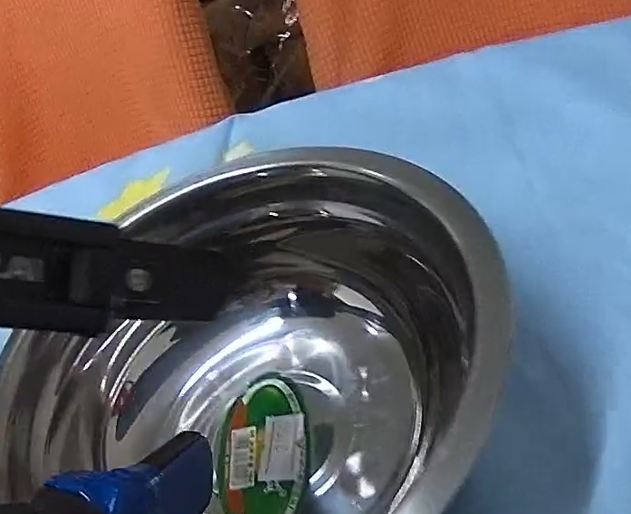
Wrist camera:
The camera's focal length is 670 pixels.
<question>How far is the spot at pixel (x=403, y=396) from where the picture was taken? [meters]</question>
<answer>0.155</answer>
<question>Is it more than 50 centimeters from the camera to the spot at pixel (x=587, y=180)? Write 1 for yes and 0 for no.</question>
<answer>0</answer>
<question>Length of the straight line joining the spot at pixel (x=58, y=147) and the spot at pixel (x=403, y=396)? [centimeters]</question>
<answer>72.4</answer>
